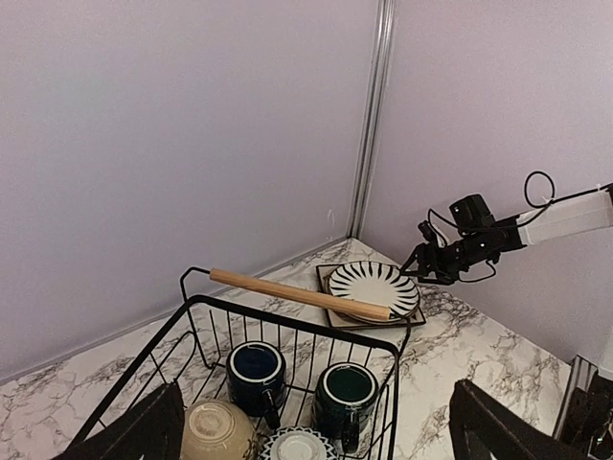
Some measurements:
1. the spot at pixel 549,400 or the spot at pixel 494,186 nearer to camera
the spot at pixel 549,400
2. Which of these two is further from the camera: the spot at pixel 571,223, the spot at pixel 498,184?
the spot at pixel 498,184
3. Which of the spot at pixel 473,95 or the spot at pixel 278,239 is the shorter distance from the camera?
the spot at pixel 473,95
